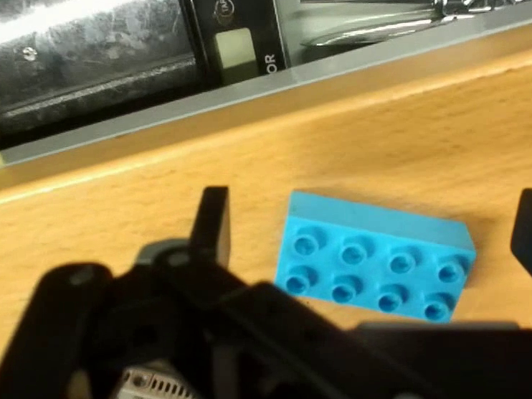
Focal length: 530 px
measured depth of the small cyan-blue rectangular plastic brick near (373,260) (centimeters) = 19.1
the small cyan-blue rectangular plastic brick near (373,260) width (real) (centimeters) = 3.8
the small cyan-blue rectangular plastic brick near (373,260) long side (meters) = 0.068
